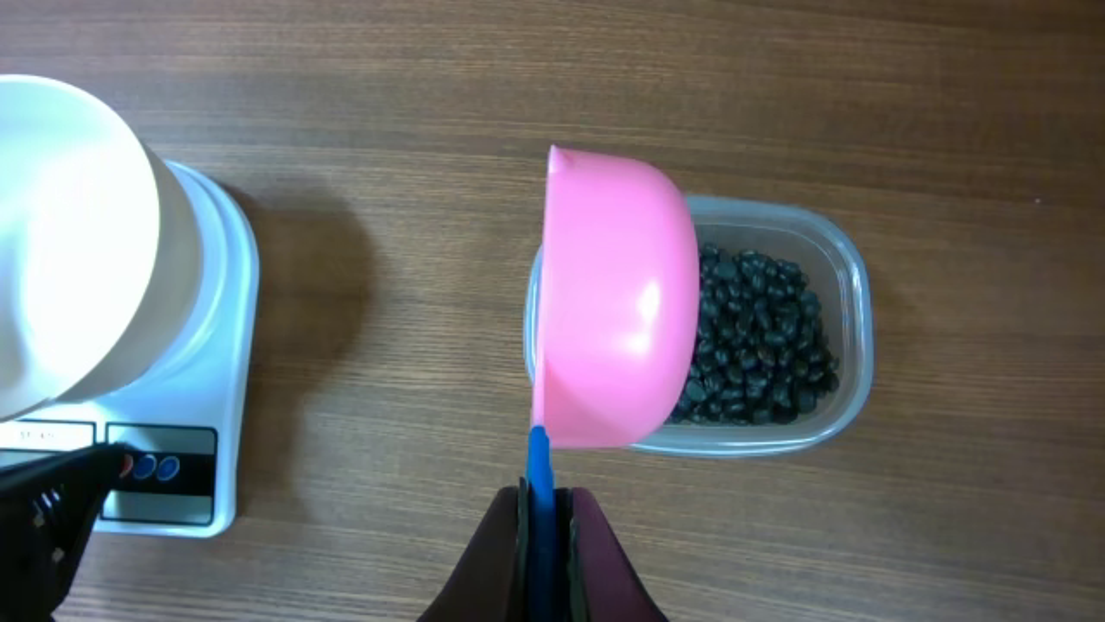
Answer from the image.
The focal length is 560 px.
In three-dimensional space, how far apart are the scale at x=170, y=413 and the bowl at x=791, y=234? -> 0.353 meters.
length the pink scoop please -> 0.059 meters.
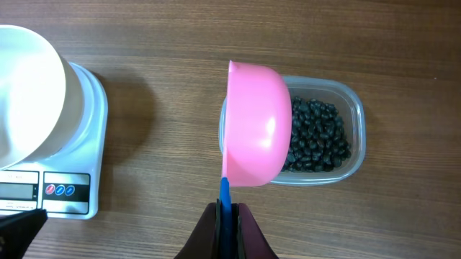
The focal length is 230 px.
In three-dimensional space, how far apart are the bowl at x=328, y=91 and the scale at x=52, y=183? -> 0.381 meters.
